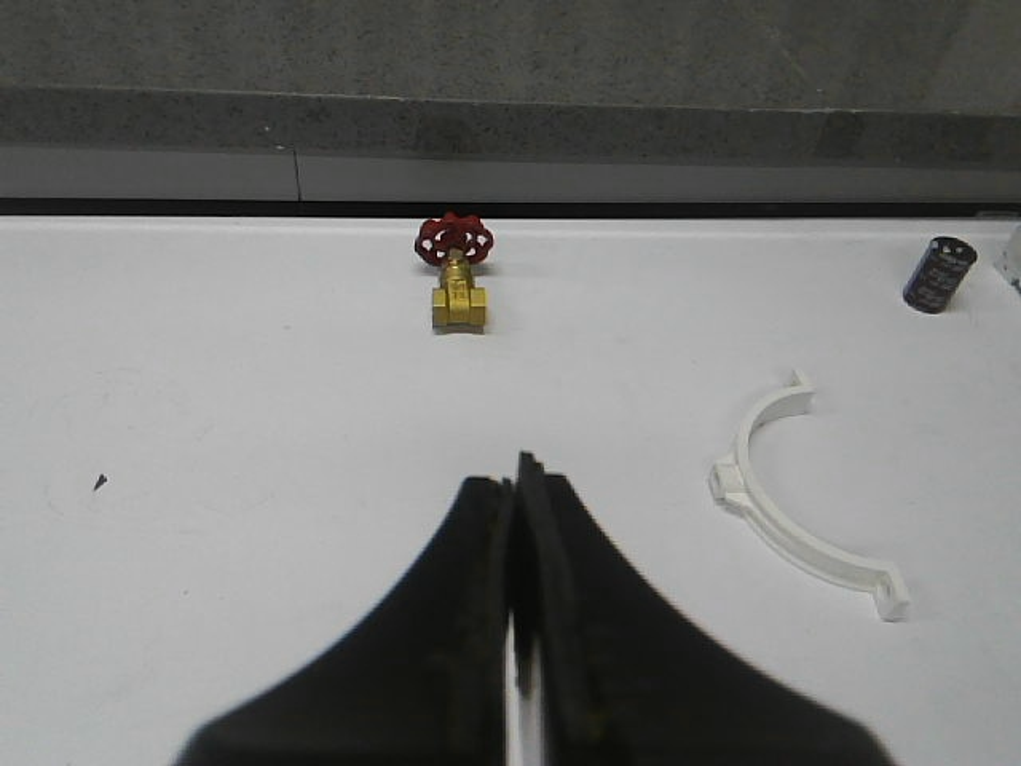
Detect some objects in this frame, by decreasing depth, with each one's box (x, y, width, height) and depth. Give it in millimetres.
- black cylinder: [903, 236, 75, 78]; 523 mm
- brass valve with red handle: [415, 212, 78, 115]; 518 mm
- white curved plastic part: [710, 370, 199, 251]; 415 mm

